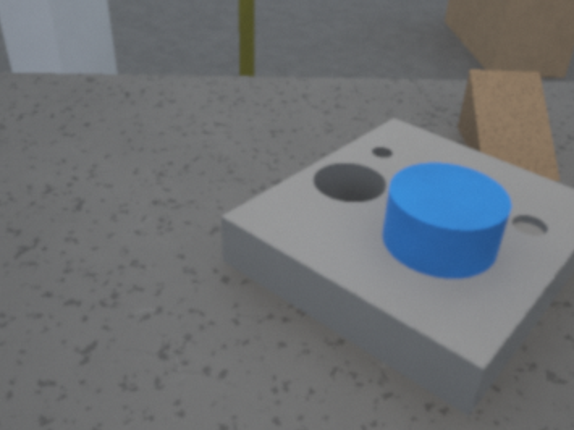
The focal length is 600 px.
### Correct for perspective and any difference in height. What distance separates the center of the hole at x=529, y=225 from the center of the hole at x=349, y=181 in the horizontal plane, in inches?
4

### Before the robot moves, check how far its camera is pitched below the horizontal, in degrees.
36

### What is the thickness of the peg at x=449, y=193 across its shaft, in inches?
2

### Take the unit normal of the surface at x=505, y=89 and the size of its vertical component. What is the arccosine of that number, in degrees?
32

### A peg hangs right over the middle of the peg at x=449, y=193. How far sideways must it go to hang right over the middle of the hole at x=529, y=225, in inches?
2

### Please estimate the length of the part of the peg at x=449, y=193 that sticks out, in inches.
1

